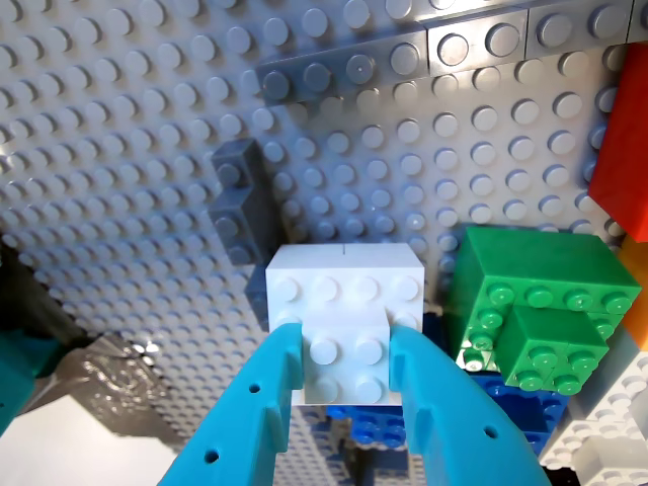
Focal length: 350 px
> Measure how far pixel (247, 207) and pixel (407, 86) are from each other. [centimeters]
3.9 cm or so.
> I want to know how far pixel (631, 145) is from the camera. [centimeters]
Close to 6.2 cm.
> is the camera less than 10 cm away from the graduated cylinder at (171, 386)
I can't answer that: there isn't a graduated cylinder in the photo.
